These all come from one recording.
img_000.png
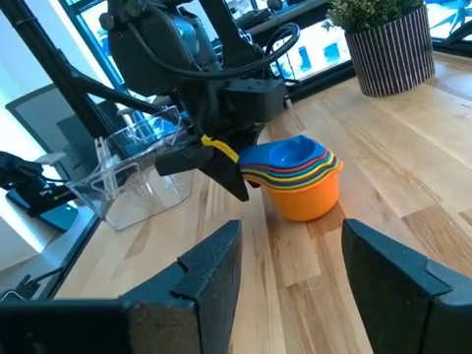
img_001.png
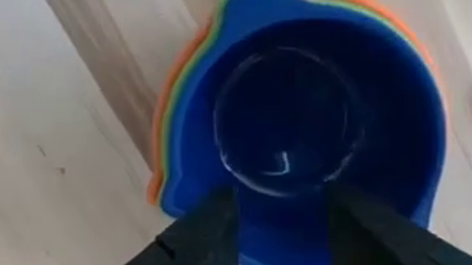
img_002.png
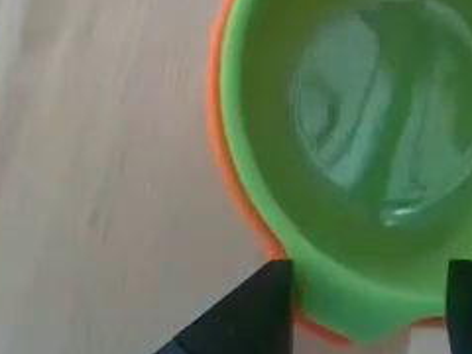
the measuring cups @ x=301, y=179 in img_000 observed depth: 32.3 centimeters.
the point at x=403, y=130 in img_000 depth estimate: 41.9 centimeters.
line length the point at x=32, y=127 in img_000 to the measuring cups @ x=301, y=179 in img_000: 213.5 centimeters.
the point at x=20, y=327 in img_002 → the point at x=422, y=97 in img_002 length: 11.1 centimeters.
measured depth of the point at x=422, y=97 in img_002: 14.7 centimeters.
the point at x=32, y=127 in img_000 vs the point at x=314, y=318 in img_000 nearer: The point at x=314, y=318 in img_000.
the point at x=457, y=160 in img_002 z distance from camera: 14.7 centimeters.
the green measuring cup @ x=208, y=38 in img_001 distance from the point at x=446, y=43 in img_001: 11.0 centimeters.
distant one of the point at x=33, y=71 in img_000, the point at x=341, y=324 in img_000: The point at x=33, y=71 in img_000.
